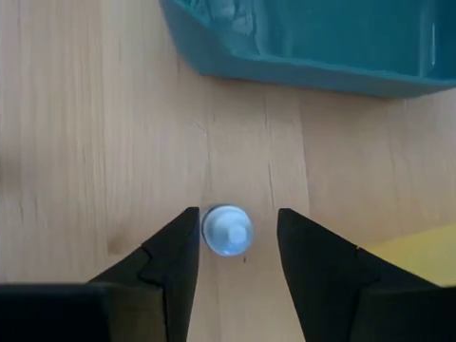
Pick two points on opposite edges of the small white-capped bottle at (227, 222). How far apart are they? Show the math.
True size ≈ 2.0 cm
Edge pixels: (227, 204), (227, 256)
Size in pixels = 256 − 204 = 52 px
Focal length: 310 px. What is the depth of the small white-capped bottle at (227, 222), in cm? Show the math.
Distance from the camera = focal length × true size / size in pixels = 310 × 2.0 / 52 = 11.9 cm
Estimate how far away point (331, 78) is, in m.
0.125
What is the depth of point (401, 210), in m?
0.154
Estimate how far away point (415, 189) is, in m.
0.155
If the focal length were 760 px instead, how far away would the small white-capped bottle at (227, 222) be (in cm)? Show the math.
Distance from the camera = focal length × true size / size in pixels = 760 × 2.0 / 52 = 29.2 cm
